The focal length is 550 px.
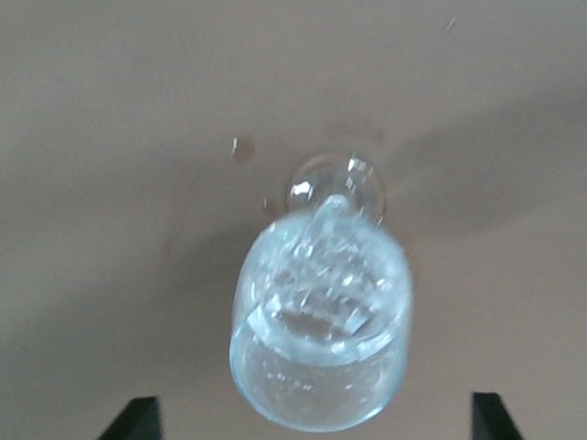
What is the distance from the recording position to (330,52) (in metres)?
0.35

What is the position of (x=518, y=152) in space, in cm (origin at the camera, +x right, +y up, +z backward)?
(15.1, 4.6, -35.2)

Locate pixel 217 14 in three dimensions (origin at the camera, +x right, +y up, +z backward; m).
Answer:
(-0.047, 0.130, -0.348)

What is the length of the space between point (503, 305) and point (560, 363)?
0.228 ft

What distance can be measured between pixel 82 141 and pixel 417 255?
24.5cm

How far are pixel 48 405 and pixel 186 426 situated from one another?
11.2cm

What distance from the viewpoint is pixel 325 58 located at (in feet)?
1.14

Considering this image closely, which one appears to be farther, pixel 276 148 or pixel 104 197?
pixel 104 197

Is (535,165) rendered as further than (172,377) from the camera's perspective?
No

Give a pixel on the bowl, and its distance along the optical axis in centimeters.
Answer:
(317, 354), 23.3 centimeters

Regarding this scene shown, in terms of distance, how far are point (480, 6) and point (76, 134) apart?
27.9cm

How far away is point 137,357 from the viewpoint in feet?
1.44

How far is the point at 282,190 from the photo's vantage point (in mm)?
380

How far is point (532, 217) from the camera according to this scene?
0.36 metres

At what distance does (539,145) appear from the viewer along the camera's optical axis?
349 millimetres

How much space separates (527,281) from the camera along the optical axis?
38.1cm

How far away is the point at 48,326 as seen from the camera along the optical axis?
0.44 meters

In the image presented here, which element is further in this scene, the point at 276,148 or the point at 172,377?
the point at 172,377
